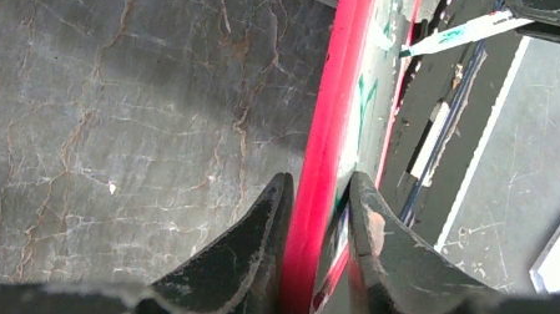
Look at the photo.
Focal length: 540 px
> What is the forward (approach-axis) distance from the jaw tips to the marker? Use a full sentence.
Along the tool axis, the marker sits beyond the tool tip by 10.9 cm.
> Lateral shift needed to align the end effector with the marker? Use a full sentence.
The lateral shift required before the jaws line up with the marker is 8.0 cm to the right.
